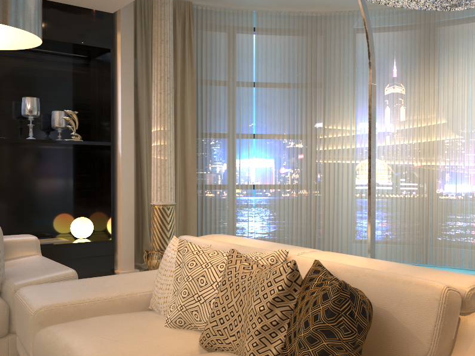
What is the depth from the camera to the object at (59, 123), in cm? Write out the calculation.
Opposite edges: (59, 110), (59, 139)
Physical size across the line of sight ≈ 28.7 cm
Apparent size = 139 − 110 = 29 px
Focal length ≈ 530 px
Depth = focal length × physical size ÷ apparent size = 530 × 28.7 ÷ 29 = 524.5 cm
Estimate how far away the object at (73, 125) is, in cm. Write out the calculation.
Opposite edges: (71, 110), (74, 140)
Physical size across the line of sight ≈ 28.8 cm
Apparent size = √((74 − 71)² + (140 − 110)²) = 30 px
Depth = focal length × physical size ÷ apparent size = 530 × 28.8 ÷ 30 = 508.8 cm
